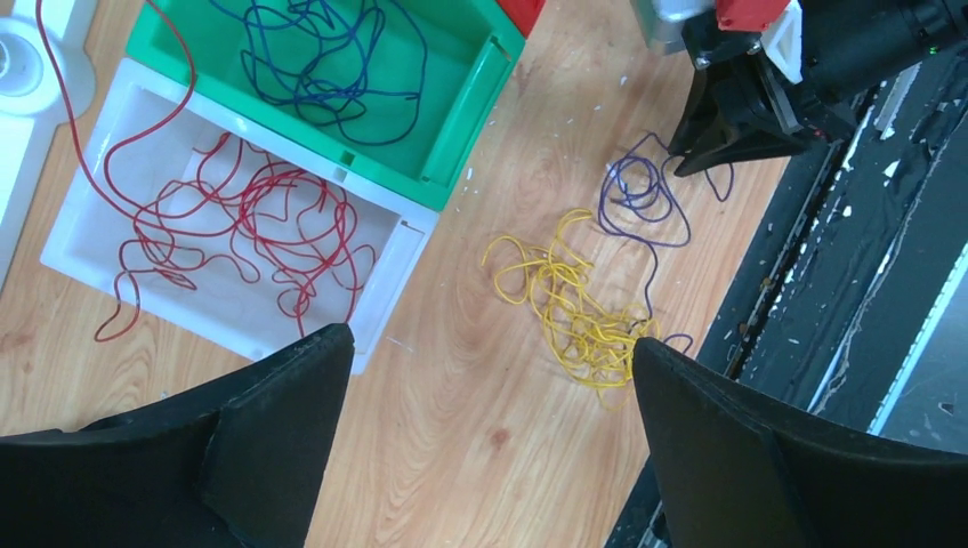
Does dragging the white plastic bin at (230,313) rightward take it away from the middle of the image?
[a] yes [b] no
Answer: b
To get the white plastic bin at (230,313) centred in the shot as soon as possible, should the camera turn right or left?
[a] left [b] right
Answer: a
